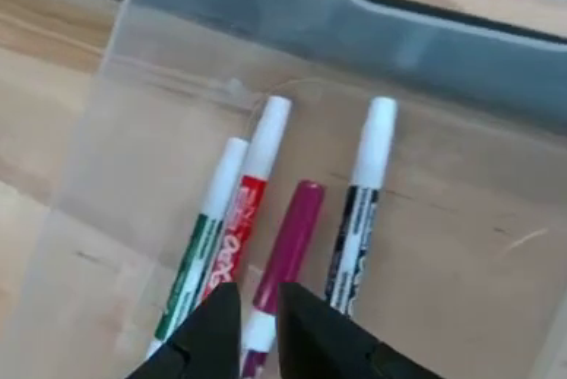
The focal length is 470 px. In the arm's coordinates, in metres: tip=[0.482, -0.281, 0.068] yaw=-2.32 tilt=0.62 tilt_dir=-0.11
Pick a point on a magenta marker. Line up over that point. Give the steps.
Magenta marker: at (291, 242)
Where the gripper would land: (319, 291)
Offset right in the picture ≈ -0.006 m
Offset up in the picture ≈ 0.016 m
Picture right, in the arm's axes = (cos(yaw), sin(yaw)) = (cos(-2.32), sin(-2.32)) = (-0.681, -0.732)
Picture up, in the arm's axes = (-sin(yaw), cos(yaw)) = (0.732, -0.681)
Move = offset right × picture right + offset up × picture up = -0.006 × (-0.681, -0.732) + 0.016 × (0.732, -0.681) = (0.016, -0.007) m
New position = tip + move = (0.482, -0.281) + (0.016, -0.007) = (0.498, -0.288) m
Length of the move = √(0.016² + (-0.007)²) = 0.017 m
Lined up to begin with (within 0.02 m)? 0.017 < 0.02, so yes
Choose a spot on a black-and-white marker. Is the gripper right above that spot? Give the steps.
Black-and-white marker: at (363, 193)
Where the gripper would land: (319, 291)
Offset right in the picture ≈ 0.017 m
Offset up in the picture ≈ 0.033 m
Picture right, in the arm's axes = (cos(yaw), sin(yaw)) = (cos(-2.32), sin(-2.32)) = (-0.681, -0.732)
Picture up, in the arm's axes = (-sin(yaw), cos(yaw)) = (0.732, -0.681)
Move = offset right × picture right + offset up × picture up = 0.017 × (-0.681, -0.732) + 0.033 × (0.732, -0.681) = (0.013, -0.035) m
New position = tip + move = (0.482, -0.281) + (0.013, -0.035) = (0.495, -0.316) m
Length of the move = √(0.013² + (-0.035)²) = 0.037 m
Lined up (within 0.02 m)? 0.037 ≥ 0.02, so no
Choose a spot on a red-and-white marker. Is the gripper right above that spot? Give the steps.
Red-and-white marker: at (250, 193)
Where the gripper would land: (319, 291)
Offset right in the picture ≈ -0.020 m
Offset up in the picture ≈ 0.035 m
Picture right, in the arm's axes = (cos(yaw), sin(yaw)) = (cos(-2.32), sin(-2.32)) = (-0.681, -0.732)
Picture up, in the arm's axes = (-sin(yaw), cos(yaw)) = (0.732, -0.681)
Move = offset right × picture right + offset up × picture up = -0.020 × (-0.681, -0.732) + 0.035 × (0.732, -0.681) = (0.039, -0.009) m
New position = tip + move = (0.482, -0.281) + (0.039, -0.009) = (0.521, -0.290) m
Length of the move = √(0.039² + (-0.009)²) = 0.040 m
Lined up (within 0.02 m)? 0.040 ≥ 0.02, so no
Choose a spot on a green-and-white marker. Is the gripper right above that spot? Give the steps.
Green-and-white marker: at (196, 259)
Where the gripper would land: (319, 291)
Offset right in the picture ≈ -0.039 m
Offset up in the picture ≈ 0.011 m
Picture right, in the arm's axes = (cos(yaw), sin(yaw)) = (cos(-2.32), sin(-2.32)) = (-0.681, -0.732)
Picture up, in the arm's axes = (-sin(yaw), cos(yaw)) = (0.732, -0.681)
Move = offset right × picture right + offset up × picture up = -0.039 × (-0.681, -0.732) + 0.011 × (0.732, -0.681) = (0.035, 0.021) m
New position = tip + move = (0.482, -0.281) + (0.035, 0.021) = (0.517, -0.260) m
Length of the move = √(0.035² + 0.021²) = 0.041 m
Lined up (within 0.02 m)? 0.041 ≥ 0.02, so no
